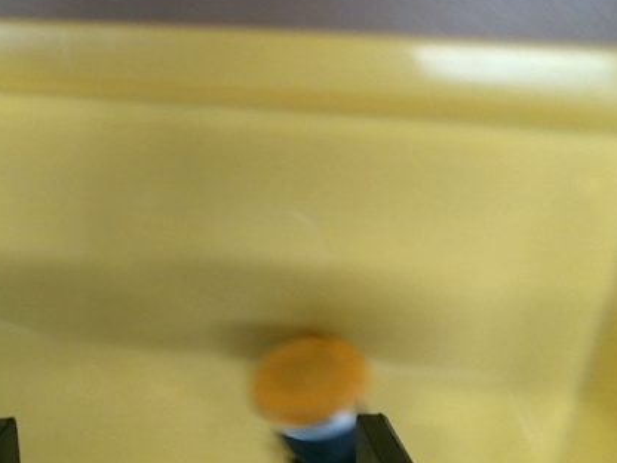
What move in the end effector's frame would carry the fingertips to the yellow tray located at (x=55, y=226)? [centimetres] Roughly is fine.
5 left, 5 up, 4 forward
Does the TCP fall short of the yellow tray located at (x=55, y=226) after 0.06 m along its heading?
no
